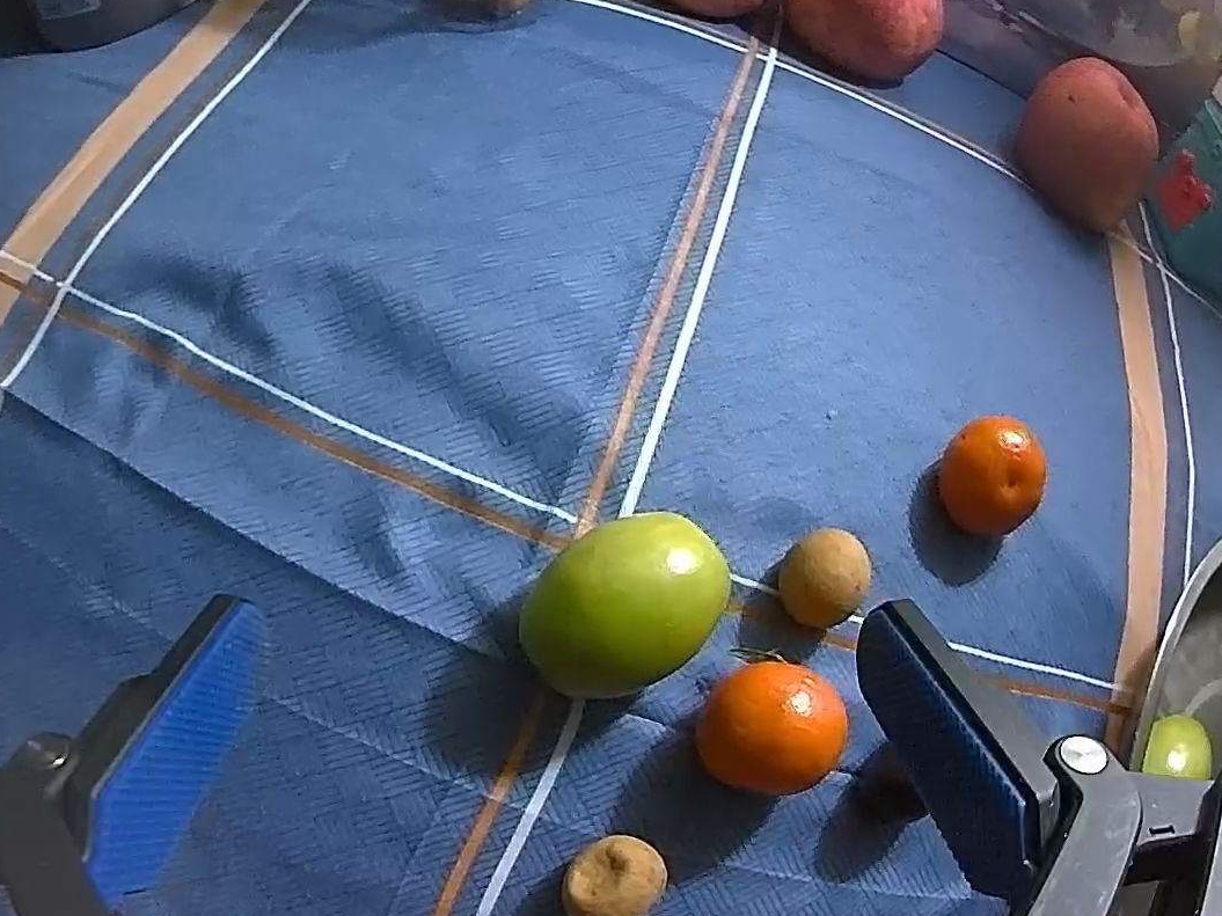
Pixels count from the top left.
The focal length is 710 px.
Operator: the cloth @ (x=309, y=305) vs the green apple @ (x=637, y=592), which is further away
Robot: the cloth
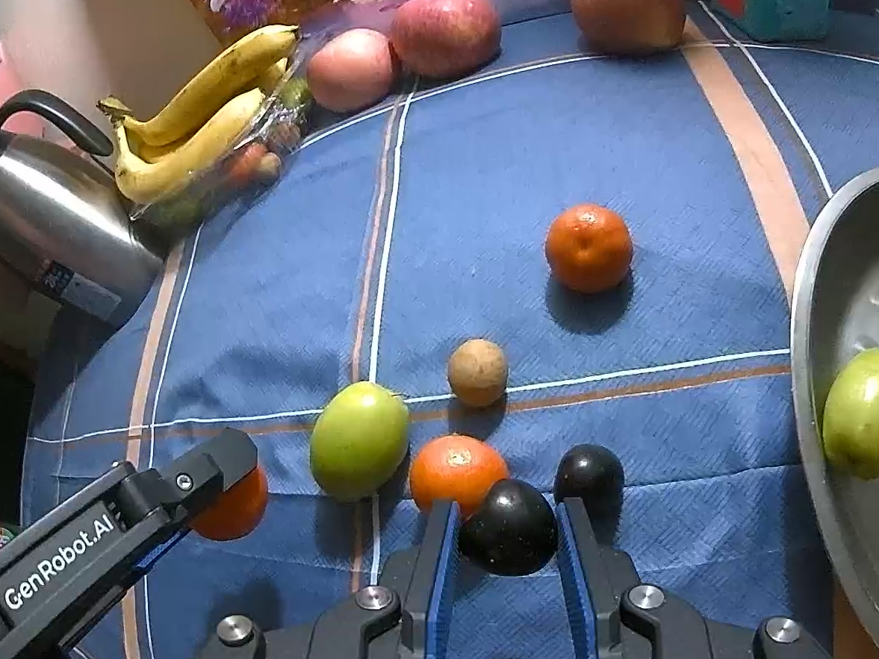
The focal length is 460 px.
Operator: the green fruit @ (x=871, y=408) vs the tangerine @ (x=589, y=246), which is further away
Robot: the tangerine
